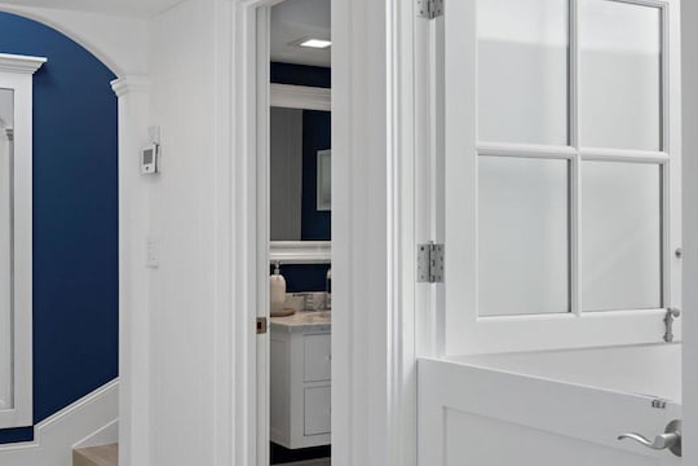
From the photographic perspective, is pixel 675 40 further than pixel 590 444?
Yes

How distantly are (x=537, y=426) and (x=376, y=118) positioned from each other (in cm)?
86

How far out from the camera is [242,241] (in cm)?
321

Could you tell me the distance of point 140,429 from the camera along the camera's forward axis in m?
3.91

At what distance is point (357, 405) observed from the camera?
2458mm

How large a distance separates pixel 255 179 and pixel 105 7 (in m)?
1.00

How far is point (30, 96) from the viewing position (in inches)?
210

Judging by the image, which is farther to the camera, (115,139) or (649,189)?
(115,139)

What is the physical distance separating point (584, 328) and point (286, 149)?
2635mm

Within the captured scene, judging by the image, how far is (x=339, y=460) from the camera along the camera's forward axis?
252 cm

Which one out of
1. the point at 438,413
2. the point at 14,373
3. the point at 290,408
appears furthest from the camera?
the point at 14,373

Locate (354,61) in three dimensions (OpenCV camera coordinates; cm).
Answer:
(2, -45, 249)

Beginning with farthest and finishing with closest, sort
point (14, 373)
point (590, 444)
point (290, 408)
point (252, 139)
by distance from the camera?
point (14, 373)
point (290, 408)
point (252, 139)
point (590, 444)

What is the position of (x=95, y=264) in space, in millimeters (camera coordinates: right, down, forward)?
(-1495, 186, 5538)

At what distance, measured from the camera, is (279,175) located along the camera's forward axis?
483 cm

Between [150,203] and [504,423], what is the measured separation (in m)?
2.18

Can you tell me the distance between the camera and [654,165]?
253cm

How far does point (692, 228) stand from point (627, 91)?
37.4 inches

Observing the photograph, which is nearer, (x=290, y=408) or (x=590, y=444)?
(x=590, y=444)

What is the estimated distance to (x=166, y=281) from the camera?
3732 millimetres

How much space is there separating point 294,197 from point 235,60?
1700 millimetres

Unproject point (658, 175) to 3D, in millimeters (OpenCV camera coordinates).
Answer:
(831, -154, 2534)

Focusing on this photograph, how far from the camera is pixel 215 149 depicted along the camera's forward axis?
10.9 feet
